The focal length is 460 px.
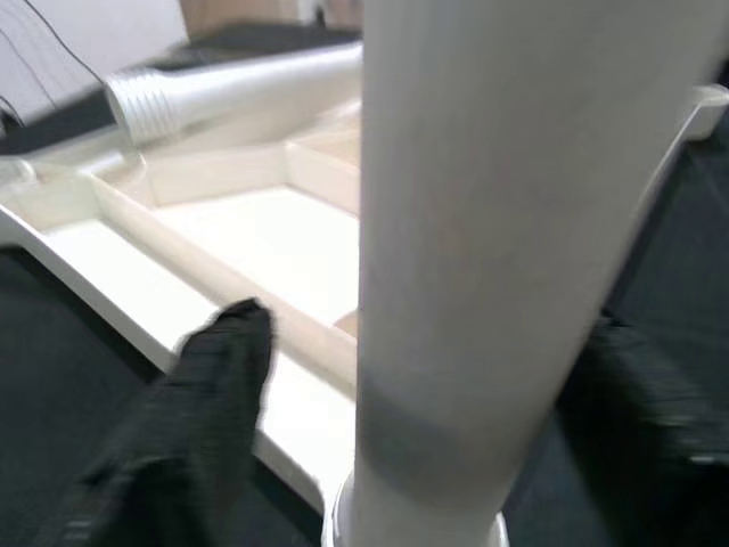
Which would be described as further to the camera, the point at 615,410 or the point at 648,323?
the point at 648,323

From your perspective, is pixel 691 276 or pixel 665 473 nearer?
pixel 665 473

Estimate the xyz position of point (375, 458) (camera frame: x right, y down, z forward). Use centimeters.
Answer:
(0.2, 3.7, 8.8)

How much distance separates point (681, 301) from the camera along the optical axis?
0.881 feet

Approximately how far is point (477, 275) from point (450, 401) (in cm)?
2.3

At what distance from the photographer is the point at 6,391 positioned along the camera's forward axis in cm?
21.5

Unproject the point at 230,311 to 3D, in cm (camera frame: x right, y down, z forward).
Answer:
(-2.8, 0.9, 9.4)

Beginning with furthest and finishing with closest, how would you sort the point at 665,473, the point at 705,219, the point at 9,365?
the point at 705,219, the point at 9,365, the point at 665,473

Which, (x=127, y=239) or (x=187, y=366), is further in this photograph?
(x=127, y=239)

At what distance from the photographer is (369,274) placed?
0.07 metres

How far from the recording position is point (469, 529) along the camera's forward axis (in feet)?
0.30

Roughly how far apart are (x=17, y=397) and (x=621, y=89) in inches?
10.37

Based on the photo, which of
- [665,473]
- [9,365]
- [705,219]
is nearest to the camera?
[665,473]

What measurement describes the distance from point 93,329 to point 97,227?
7.7 centimetres

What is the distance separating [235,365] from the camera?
7.5 centimetres

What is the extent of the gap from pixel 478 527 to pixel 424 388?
0.04m

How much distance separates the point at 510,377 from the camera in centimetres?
6.8

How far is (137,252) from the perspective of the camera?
0.27 meters

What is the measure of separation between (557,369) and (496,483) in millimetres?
27

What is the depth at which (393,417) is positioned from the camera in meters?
0.08

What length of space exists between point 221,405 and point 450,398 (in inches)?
1.36

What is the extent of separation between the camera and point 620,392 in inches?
2.59

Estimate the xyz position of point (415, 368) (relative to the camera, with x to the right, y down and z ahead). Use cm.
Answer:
(0.8, 1.5, 7.0)
